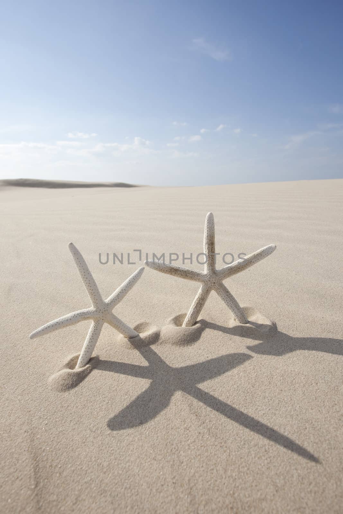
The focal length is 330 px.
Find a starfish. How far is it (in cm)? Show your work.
Location: (212, 275)
Edge pixels: (152, 269), (275, 248)
Span in pixels = sqrt((275 - 152)^2 + (269 - 248)^2) = 125 px
Physical span ≈ 13.0 cm
Distance = focal length * physical span / span in pixels = 330 * 13.0 / 125 = 34.3 cm
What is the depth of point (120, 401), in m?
0.277
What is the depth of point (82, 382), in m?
0.298
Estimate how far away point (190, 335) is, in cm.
34.5
